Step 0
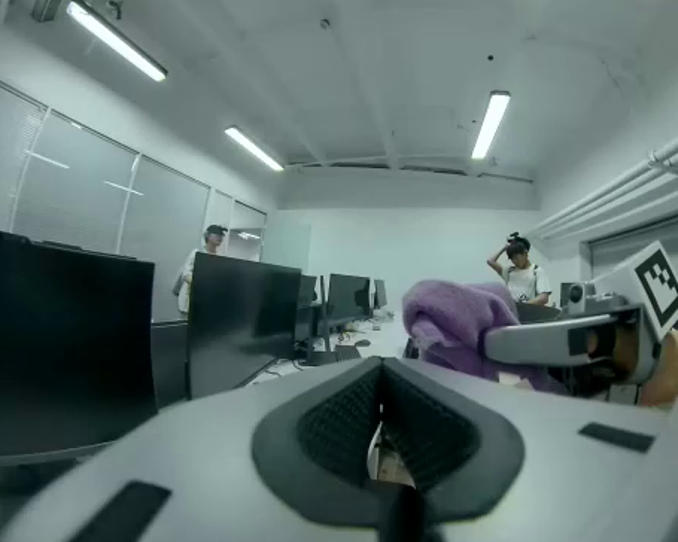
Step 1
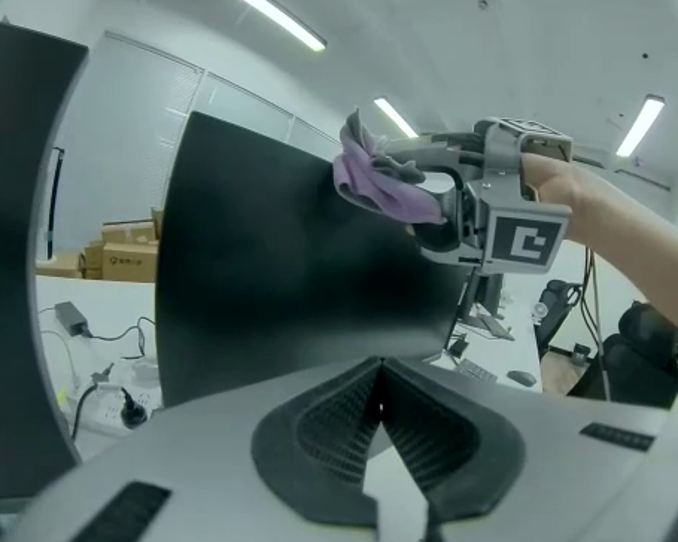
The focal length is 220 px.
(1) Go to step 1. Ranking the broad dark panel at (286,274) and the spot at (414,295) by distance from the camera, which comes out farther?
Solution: The spot at (414,295)
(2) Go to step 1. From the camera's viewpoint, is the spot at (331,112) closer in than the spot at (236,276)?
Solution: No
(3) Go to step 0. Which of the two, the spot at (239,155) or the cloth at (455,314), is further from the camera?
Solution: The spot at (239,155)
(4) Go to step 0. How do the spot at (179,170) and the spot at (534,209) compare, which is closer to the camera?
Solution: The spot at (179,170)
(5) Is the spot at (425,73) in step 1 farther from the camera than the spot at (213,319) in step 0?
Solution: Yes
